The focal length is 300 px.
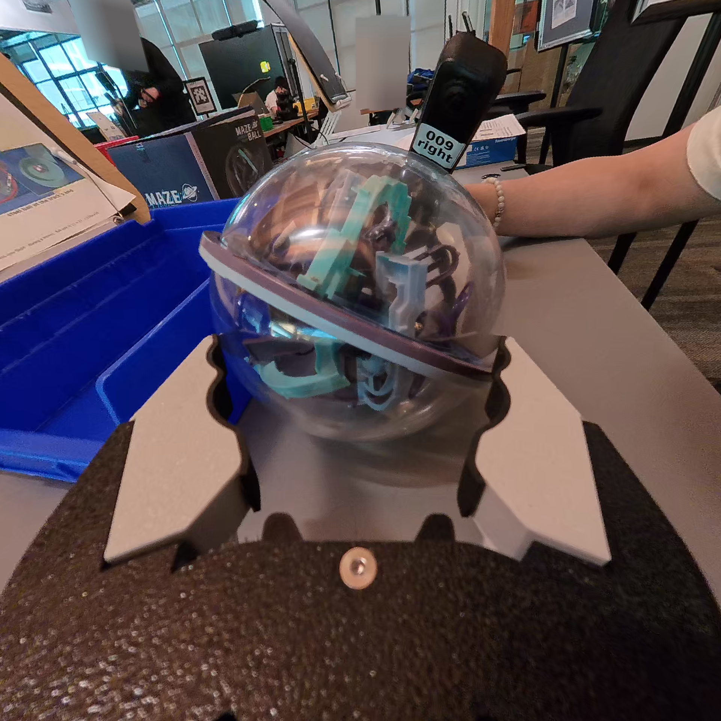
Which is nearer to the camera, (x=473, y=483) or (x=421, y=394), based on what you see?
(x=473, y=483)

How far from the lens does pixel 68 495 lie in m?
0.065

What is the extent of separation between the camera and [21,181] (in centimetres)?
29.4

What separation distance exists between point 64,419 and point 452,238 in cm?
34.3

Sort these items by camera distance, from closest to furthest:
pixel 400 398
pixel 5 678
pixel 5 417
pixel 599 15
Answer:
pixel 5 678, pixel 400 398, pixel 5 417, pixel 599 15

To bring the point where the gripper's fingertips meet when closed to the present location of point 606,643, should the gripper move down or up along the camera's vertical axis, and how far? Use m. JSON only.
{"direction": "down", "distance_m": 0.055}

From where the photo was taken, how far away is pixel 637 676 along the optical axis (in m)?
0.041

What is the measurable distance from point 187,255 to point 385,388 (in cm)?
39.7

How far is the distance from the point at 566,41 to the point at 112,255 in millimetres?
1785

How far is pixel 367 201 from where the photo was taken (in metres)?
0.119

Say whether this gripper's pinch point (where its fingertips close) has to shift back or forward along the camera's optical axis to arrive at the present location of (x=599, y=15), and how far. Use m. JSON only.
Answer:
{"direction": "forward", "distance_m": 0.934}

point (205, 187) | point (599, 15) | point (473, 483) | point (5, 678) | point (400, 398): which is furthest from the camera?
point (599, 15)

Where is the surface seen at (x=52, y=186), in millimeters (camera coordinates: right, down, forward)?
(-316, -178, 311)

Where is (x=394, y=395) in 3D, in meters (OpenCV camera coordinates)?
(0.014, 0.014, 0.121)

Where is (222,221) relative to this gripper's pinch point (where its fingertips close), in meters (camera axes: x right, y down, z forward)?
(-0.166, -0.152, 0.210)

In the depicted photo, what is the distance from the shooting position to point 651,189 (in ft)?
1.038

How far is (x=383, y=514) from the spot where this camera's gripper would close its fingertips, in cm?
10.1

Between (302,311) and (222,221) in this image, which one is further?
(222,221)

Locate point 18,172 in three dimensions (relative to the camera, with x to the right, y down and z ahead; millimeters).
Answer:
(-332, -183, 294)

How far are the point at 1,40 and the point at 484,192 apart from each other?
8556 mm

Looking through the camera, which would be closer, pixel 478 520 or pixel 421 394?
pixel 478 520

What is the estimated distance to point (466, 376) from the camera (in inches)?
4.29

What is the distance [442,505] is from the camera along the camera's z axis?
16.6 cm

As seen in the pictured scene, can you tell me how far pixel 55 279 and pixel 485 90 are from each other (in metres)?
0.384

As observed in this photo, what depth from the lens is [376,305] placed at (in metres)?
0.112

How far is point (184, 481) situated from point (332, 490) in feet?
0.416

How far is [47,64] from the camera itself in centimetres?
489.0
